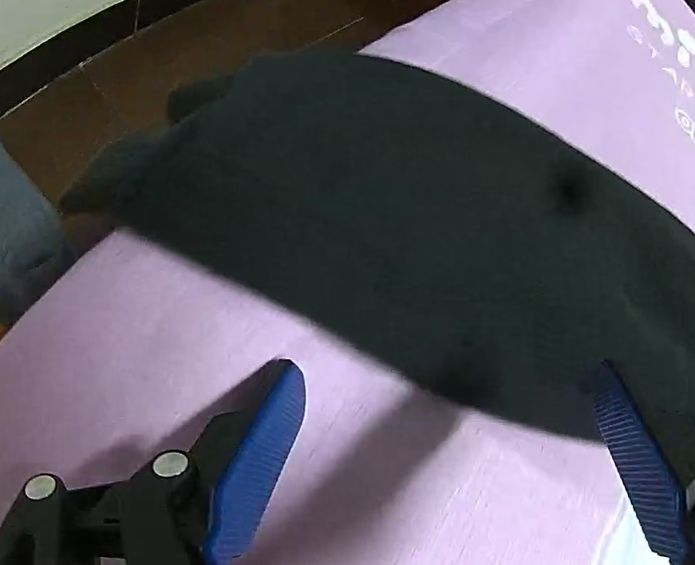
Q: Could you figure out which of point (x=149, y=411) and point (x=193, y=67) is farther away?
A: Point (x=193, y=67).
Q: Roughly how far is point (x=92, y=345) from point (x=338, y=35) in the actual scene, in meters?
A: Approx. 1.320 m.
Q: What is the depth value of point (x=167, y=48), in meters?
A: Approx. 1.040 m.
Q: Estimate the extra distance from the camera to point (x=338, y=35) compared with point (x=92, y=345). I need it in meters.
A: Approx. 1.122 m.
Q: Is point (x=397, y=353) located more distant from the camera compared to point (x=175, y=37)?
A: No.
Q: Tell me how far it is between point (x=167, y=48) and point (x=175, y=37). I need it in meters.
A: Approx. 0.039 m.
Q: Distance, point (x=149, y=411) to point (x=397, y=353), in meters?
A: Approx. 0.078 m.
